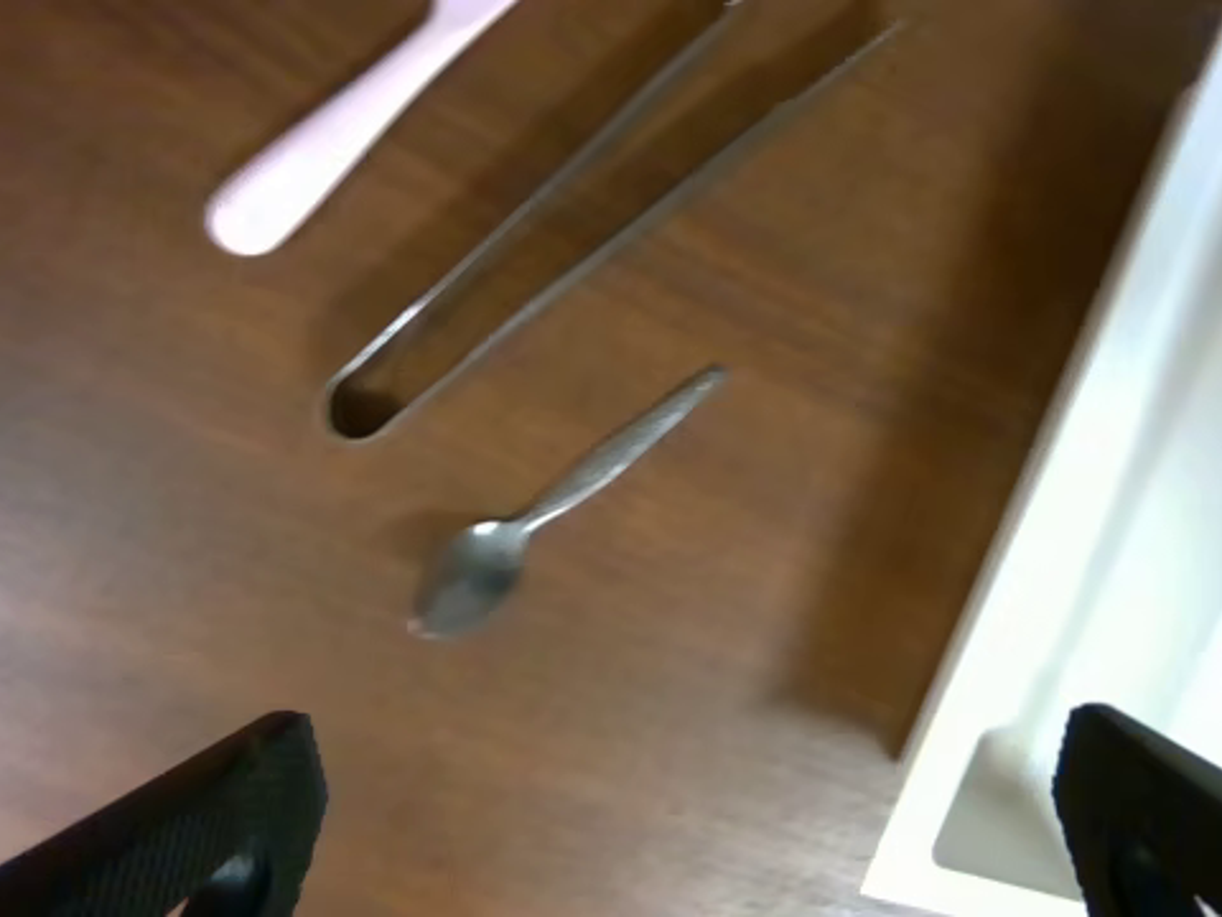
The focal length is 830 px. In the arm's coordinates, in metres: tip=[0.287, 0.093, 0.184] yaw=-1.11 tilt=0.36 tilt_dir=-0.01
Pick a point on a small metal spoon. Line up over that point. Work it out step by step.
Small metal spoon: at (479, 569)
Going straight down, the gripper lands at: (595, 482)
Error right in the image ≈ -0.040 m
Error up in the image ≈ -0.028 m
Image right, in the arm's axes = (cos(yaw), sin(yaw)) = (cos(-1.11), sin(-1.11)) = (0.445, -0.896)
Image up, in the arm's axes = (-sin(yaw), cos(yaw)) = (0.896, 0.445)
Move = error right · image right + error up · image up = -0.040 · (0.445, -0.896) + (-0.028) · (0.896, 0.445) = (-0.043, 0.023) m
Target = tip + move = (0.287, 0.093) + (-0.043, 0.023) = (0.244, 0.116) m
Distance to move = √((-0.043)² + 0.023²) = 0.049 m
Lined up before the move (within 0.02 m)? 0.049 ≥ 0.02, so no
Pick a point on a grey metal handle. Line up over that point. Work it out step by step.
Grey metal handle: at (632, 441)
Going straight down, the gripper lands at: (595, 482)
Error right in the image ≈ 0.013 m
Error up in the image ≈ 0.015 m
Image right, in the arm's axes = (cos(yaw), sin(yaw)) = (cos(-1.11), sin(-1.11)) = (0.445, -0.896)
Image up, in the arm's axes = (-sin(yaw), cos(yaw)) = (0.896, 0.445)
Move = error right · image right + error up · image up = 0.013 · (0.445, -0.896) + 0.015 · (0.896, 0.445) = (0.019, -0.005) m
Target = tip + move = (0.287, 0.093) + (0.019, -0.005) = (0.306, 0.088) m
Distance to move = √(0.019² + (-0.005)²) = 0.01965 m
Lined up before the move (within 0.02 m)? 0.01965 < 0.02, so yes
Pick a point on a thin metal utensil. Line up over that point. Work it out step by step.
Thin metal utensil: at (785, 110)
Going straight down, the gripper lands at: (595, 482)
Error right in the image ≈ 0.065 m
Error up in the image ≈ 0.127 m
Image right, in the arm's axes = (cos(yaw), sin(yaw)) = (cos(-1.11), sin(-1.11)) = (0.445, -0.896)
Image up, in the arm's axes = (-sin(yaw), cos(yaw)) = (0.896, 0.445)
Move = error right · image right + error up · image up = 0.065 · (0.445, -0.896) + 0.127 · (0.896, 0.445) = (0.143, -0.002) m
Target = tip + move = (0.287, 0.093) + (0.143, -0.002) = (0.430, 0.091) m
Distance to move = √(0.143² + (-0.002)²) = 0.143 m
Lined up before the move (within 0.02 m)? 0.143 ≥ 0.02, so no
